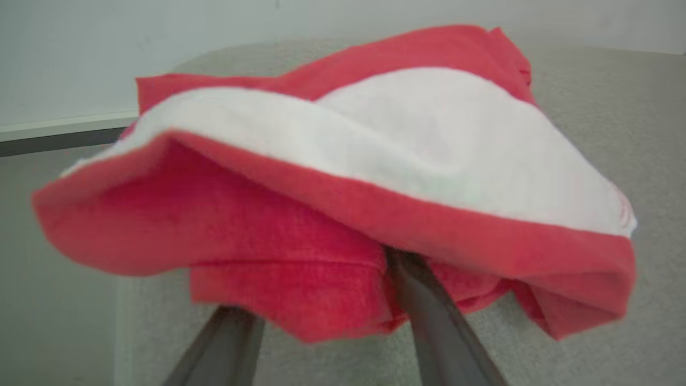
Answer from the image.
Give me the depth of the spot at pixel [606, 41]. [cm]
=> 51.6
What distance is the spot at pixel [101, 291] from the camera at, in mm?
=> 404
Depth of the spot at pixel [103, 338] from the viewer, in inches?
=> 14.9
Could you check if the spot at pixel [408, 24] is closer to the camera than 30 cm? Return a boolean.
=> false
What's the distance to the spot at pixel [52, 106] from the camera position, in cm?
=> 42.5
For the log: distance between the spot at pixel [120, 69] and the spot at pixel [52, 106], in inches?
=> 6.1
